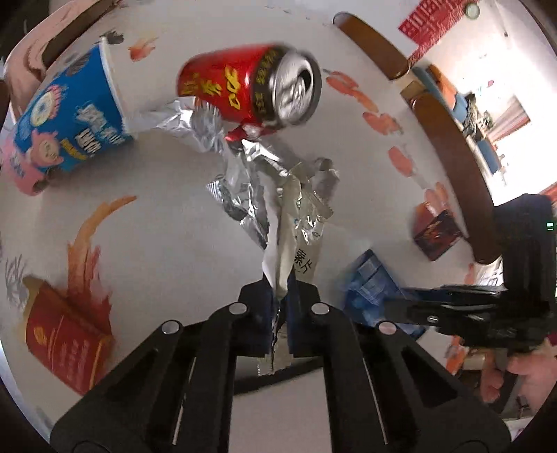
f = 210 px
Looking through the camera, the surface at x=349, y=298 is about 16.2 cm away.
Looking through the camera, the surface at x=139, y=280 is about 11.9 cm away.
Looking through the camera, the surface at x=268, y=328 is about 7.0 cm away.
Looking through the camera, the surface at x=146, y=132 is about 15.5 cm away.
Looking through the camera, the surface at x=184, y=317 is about 12.3 cm away.
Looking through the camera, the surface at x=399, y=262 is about 21.4 cm away.
